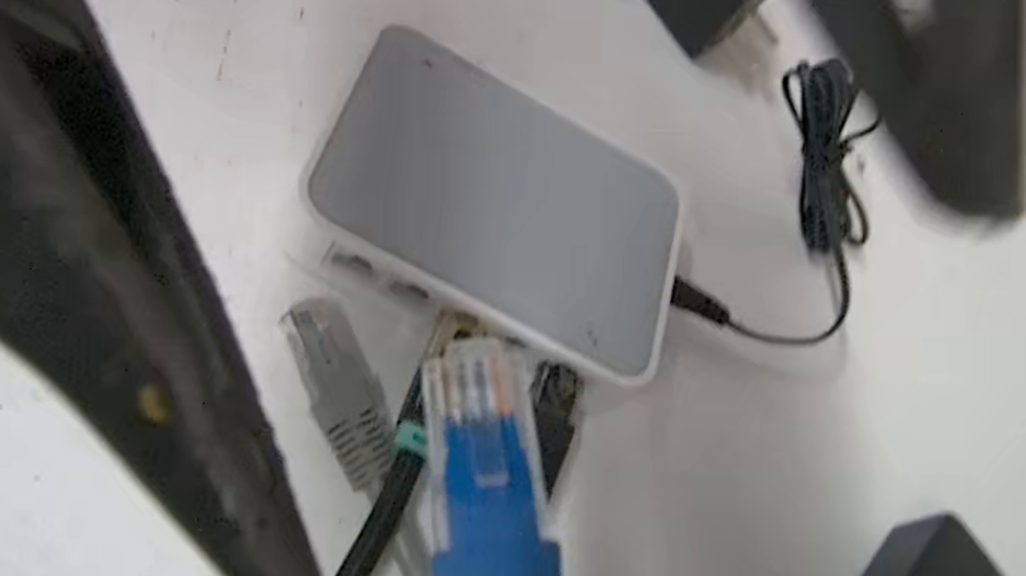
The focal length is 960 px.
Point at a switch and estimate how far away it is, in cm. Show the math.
Pixel: (498, 200)
Opposite edges: (329, 131), (672, 293)
Size in the image = sqrt((672 - 329)^2 + (293 - 131)^2) = 379 px
Actual size ≈ 10.2 cm
Distance = focal length * actual size / size in the image = 960 * 10.2 / 379 = 25.8 cm
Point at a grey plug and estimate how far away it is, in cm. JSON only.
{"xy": [335, 385], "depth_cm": 23.2}
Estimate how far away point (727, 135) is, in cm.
33.9
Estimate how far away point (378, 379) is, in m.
0.243
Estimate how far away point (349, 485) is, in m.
0.228
